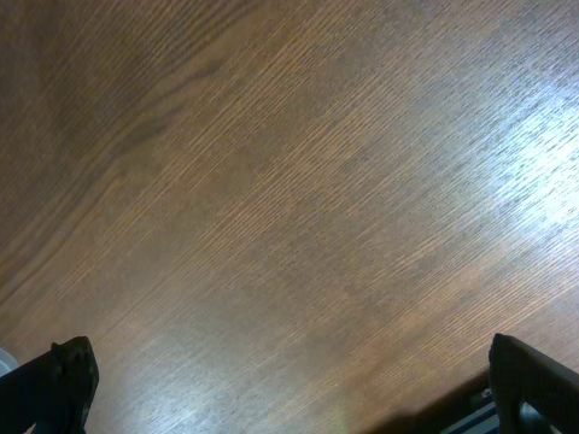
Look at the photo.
(1) 70 centimetres: is the surface at x=216, y=414 farther than that from the camera?
Solution: no
(2) What is the direct line distance between the surface at x=475, y=322 and the surface at x=140, y=273? I need it in centimetres.
Solution: about 26.1 centimetres
(3) which is nearer, the surface at x=140, y=273 or the surface at x=105, y=33
Solution: the surface at x=105, y=33
(4) Is the separation between the surface at x=486, y=99 and the camera under 10 centimetres?
Solution: no
